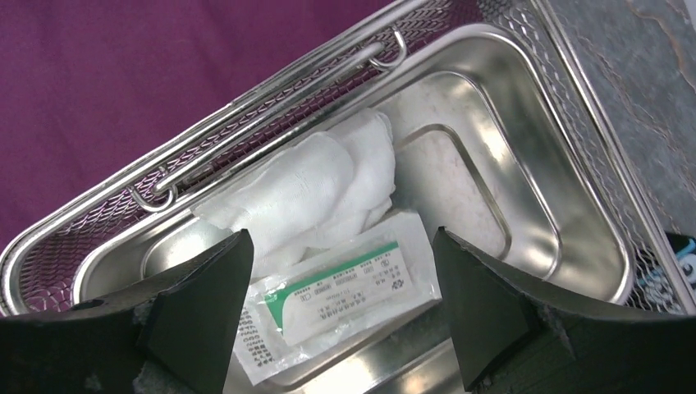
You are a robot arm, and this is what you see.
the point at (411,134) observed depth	21 cm.
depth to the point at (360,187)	19 cm.
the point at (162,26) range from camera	20 cm.
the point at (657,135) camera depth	23 cm.
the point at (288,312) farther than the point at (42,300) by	5 cm.
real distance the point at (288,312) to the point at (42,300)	11 cm.
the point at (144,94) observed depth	20 cm.
